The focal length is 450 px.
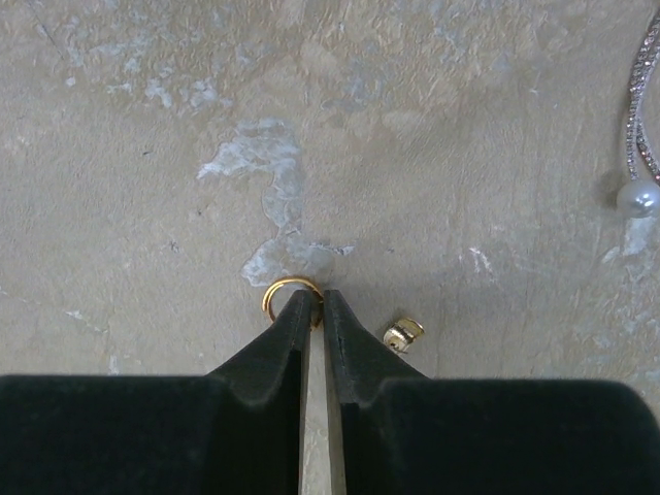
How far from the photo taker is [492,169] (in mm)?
141

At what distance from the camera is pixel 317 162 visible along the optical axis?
0.142 m

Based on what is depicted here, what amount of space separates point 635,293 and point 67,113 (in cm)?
19.4

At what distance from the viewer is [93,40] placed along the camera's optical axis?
0.444 feet

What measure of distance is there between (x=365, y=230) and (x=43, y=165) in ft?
0.354

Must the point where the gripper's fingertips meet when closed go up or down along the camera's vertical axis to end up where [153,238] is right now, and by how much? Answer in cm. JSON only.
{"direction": "up", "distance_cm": 2.1}

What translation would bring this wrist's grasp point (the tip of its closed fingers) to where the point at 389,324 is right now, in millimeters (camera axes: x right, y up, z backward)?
(25, -9, -5)

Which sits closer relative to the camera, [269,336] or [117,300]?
[269,336]

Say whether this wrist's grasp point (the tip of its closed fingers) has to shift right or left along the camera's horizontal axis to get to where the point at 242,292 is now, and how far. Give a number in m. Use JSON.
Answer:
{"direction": "left", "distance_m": 0.025}

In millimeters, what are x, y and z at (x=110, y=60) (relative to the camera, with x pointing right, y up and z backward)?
(-68, 58, -137)

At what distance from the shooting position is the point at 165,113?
14.0 cm

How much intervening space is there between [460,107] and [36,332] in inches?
6.49

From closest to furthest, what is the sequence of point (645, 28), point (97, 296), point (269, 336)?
point (269, 336) → point (645, 28) → point (97, 296)

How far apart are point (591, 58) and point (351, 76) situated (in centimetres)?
7.1

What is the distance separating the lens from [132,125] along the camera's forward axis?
141mm

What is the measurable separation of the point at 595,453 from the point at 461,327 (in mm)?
126

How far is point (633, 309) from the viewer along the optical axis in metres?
0.150

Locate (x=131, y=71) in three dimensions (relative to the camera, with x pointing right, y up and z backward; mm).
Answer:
(-61, 54, -137)

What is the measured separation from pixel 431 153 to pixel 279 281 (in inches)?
2.53

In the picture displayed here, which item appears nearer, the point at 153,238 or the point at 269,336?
the point at 269,336

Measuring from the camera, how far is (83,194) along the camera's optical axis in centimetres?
14.6

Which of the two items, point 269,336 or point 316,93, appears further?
point 316,93

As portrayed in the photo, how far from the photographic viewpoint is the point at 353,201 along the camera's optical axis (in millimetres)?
145

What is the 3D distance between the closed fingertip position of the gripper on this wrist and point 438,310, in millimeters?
42

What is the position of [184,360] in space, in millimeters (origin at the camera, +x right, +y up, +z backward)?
(-53, -41, -159)

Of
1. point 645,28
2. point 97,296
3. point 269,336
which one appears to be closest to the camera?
point 269,336

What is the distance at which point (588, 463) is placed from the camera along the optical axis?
0.099ft
